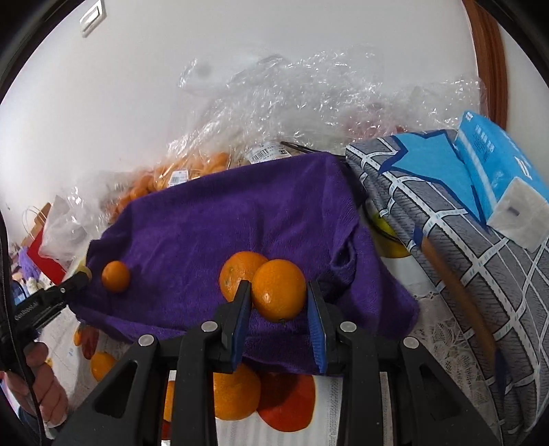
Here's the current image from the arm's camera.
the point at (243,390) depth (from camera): 3.5 inches
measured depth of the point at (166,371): 2.4 inches
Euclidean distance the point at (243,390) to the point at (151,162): 19.1 inches
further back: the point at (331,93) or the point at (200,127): The point at (200,127)
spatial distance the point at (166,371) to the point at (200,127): 15.3 inches
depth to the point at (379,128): 9.5 inches
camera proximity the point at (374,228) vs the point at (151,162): The point at (374,228)
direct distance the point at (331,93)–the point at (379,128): 3.9 inches
